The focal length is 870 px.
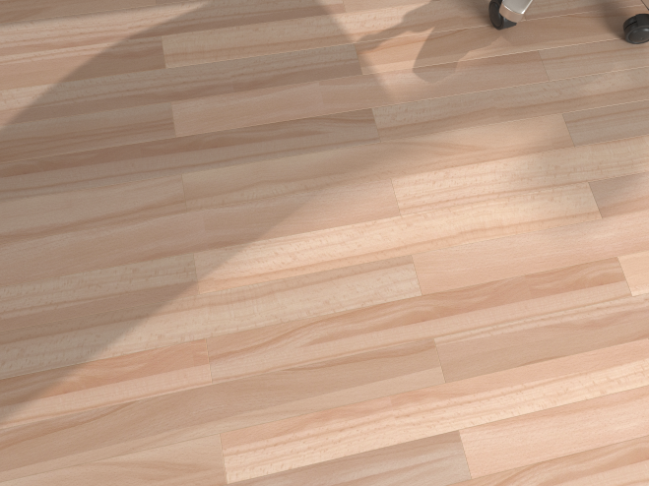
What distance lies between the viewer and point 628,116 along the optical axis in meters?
1.87

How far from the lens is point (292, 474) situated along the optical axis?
1562 mm

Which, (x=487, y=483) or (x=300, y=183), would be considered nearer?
(x=487, y=483)

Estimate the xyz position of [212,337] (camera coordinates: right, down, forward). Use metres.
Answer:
(-0.20, 0.17, 1.64)

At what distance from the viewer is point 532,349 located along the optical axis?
1.67 meters

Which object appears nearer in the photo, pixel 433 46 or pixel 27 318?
pixel 27 318

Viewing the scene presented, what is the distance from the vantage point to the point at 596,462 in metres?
1.60

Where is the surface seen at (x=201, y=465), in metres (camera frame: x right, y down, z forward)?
(-0.21, 0.38, 1.56)

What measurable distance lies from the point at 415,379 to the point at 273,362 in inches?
10.3

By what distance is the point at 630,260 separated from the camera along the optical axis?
1746 mm

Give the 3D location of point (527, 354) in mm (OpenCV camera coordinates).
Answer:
(386, 211, 1663)

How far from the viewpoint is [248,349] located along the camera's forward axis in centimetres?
164

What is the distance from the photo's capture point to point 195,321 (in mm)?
1652

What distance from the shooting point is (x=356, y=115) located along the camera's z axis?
1.83 m

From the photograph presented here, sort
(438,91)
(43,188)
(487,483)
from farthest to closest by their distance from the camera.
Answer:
(438,91) > (43,188) > (487,483)

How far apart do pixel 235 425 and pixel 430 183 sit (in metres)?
0.61

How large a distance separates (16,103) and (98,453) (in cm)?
73

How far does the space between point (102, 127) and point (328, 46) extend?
20.2 inches

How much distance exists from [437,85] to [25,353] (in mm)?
983

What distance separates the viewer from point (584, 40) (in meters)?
1.95

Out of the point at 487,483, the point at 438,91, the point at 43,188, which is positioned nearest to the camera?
the point at 487,483

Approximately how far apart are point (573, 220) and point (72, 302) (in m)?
1.00

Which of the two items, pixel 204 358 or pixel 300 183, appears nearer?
pixel 204 358
